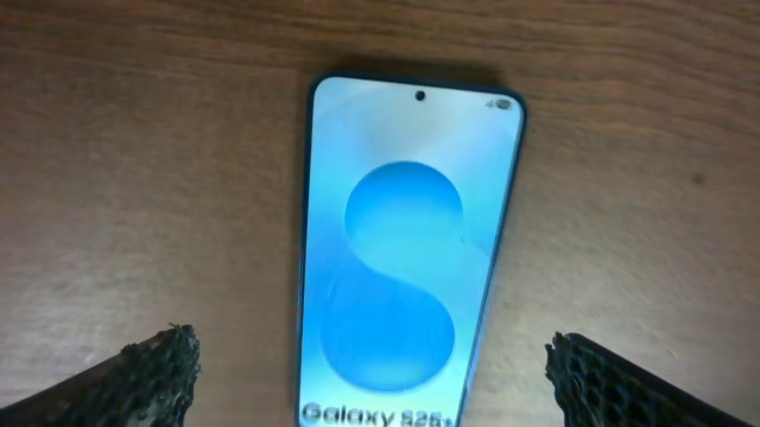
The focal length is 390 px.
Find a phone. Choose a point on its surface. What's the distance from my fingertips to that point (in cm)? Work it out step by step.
Where the fingertips would meet: pixel (377, 350), depth ≈ 9.5 cm
Phone: pixel (412, 140), depth ≈ 13.5 cm
Forward = object depth - fingertip depth = 13.5 - 9.5 = 4.0 cm
Right of the fingertips ≈ 1.2 cm
Down from the fingertips ≈ -6.0 cm
Distance = √(forward² + right² + down²) = √(4.0² + 1.2² + (-6.0)²) = 7.3 cm
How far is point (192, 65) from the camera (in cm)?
13.5
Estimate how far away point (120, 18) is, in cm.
12.9
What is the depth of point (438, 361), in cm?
16.6
